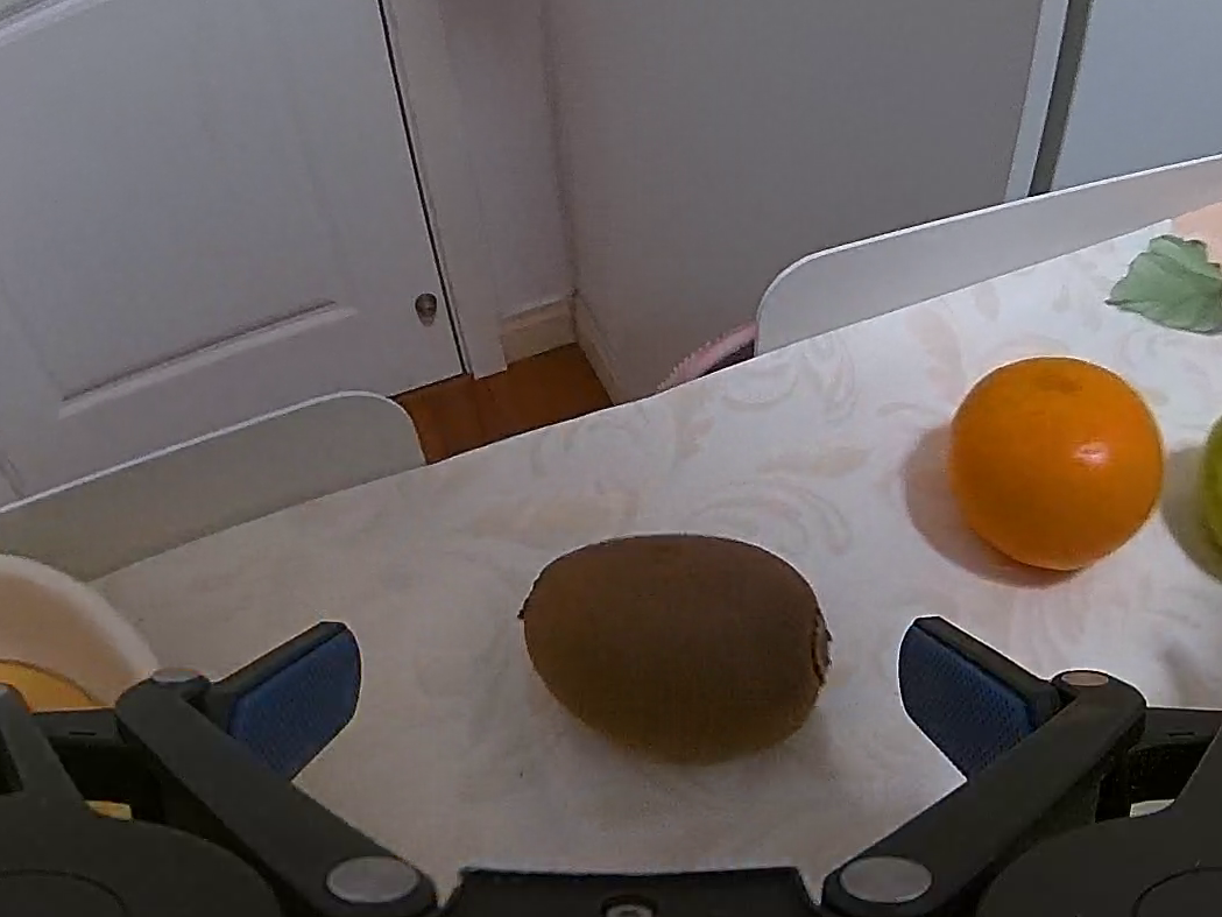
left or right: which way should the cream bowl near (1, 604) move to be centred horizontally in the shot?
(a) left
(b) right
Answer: (b) right
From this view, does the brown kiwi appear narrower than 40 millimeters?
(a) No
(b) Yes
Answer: (a) No
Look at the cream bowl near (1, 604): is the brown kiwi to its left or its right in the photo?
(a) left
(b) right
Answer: (b) right
